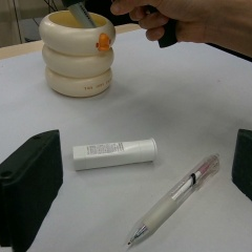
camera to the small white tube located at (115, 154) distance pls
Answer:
23.6 centimetres from the camera.
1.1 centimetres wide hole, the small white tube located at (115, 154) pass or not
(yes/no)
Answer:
No
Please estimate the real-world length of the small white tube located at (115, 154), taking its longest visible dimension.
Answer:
My estimate is 8.7 centimetres.
